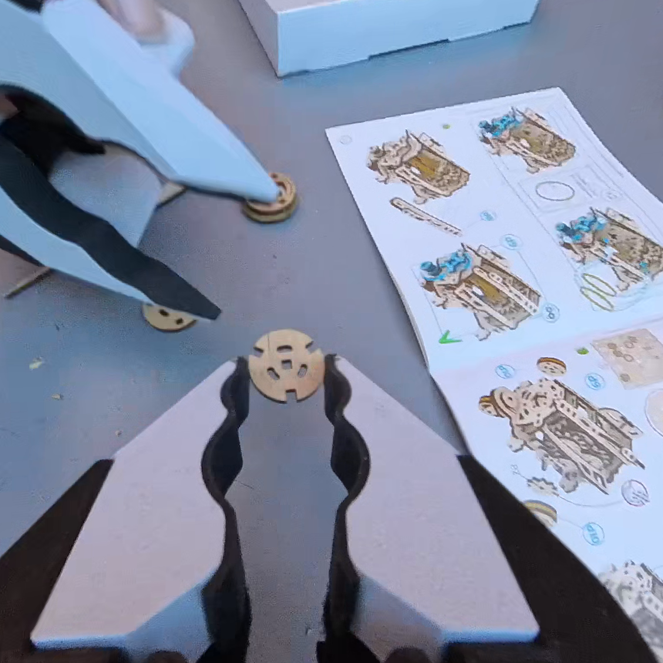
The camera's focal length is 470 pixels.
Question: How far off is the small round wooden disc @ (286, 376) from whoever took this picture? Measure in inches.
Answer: 5.9 in

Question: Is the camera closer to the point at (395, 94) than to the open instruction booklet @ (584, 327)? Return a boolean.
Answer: false

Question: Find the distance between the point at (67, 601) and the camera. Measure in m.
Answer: 0.059 m

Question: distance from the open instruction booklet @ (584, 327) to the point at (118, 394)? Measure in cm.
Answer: 20.1 cm

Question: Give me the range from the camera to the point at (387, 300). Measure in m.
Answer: 0.224 m

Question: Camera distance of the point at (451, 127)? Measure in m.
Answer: 0.286 m

